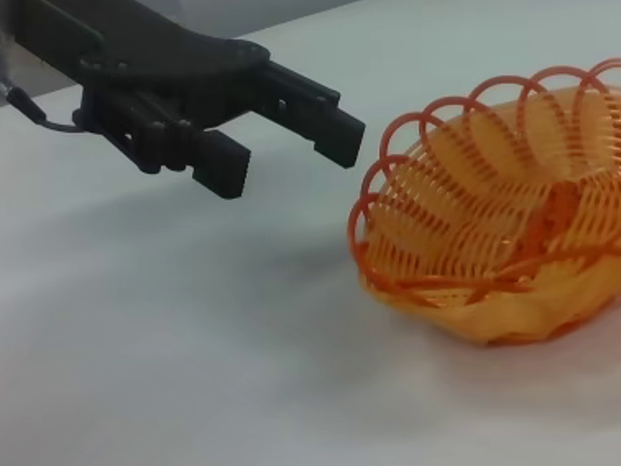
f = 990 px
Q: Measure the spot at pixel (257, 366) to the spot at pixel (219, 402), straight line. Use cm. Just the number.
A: 2.3
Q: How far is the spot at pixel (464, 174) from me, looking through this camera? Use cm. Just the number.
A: 43.4
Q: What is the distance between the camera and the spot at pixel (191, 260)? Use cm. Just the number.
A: 48.4
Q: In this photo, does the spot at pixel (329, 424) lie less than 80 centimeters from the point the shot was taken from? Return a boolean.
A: true
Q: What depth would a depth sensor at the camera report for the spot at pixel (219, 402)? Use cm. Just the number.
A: 37.4
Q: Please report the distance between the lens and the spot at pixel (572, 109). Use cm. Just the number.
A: 43.2
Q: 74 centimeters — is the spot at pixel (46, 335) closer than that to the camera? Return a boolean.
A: true
